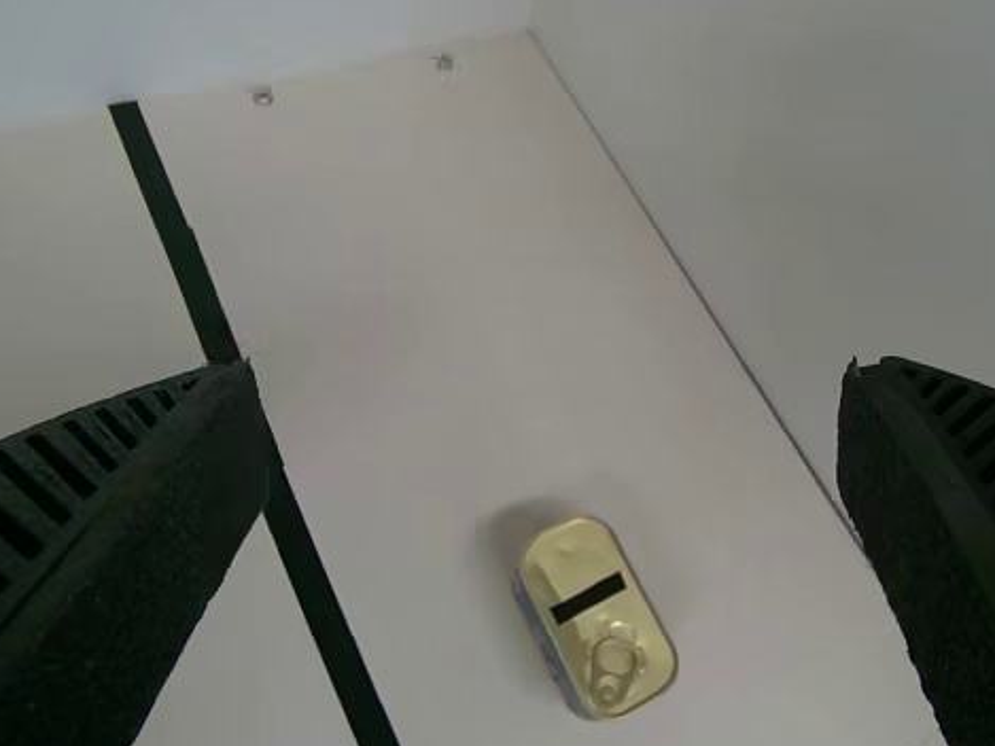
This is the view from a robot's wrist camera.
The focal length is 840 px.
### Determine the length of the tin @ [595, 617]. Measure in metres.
I'd guess 0.101 m.

